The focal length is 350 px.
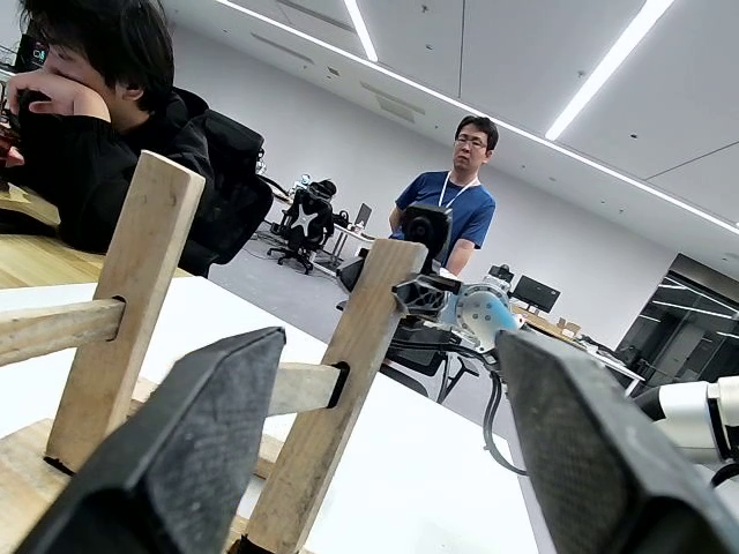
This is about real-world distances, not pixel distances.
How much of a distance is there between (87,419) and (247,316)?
0.439 meters

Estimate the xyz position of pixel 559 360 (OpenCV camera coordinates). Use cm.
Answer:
(3.5, 1.1, 6.8)

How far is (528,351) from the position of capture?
0.078 m

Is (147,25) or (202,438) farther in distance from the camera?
(147,25)

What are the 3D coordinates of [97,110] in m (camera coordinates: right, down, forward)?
(-0.472, -0.321, 0.581)

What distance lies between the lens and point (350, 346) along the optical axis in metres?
0.247

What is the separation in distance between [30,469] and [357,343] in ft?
0.767

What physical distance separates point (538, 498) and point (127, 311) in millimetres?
227

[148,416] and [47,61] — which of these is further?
[47,61]

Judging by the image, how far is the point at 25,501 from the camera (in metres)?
0.212

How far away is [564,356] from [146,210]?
22.4cm

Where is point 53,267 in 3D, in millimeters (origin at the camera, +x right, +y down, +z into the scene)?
(-476, -51, 509)

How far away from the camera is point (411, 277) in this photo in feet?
0.790

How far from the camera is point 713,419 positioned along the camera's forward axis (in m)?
0.302

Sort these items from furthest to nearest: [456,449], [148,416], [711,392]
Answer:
1. [456,449]
2. [711,392]
3. [148,416]

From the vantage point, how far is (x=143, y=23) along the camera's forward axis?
589 millimetres

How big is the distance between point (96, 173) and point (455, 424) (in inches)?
28.97

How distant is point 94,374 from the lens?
213mm

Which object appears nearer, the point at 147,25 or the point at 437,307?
the point at 437,307

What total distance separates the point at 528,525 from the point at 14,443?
53.6 cm

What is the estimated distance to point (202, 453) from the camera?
61 millimetres

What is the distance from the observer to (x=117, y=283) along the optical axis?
20.5 centimetres

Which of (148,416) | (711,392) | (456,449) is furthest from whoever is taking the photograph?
(456,449)
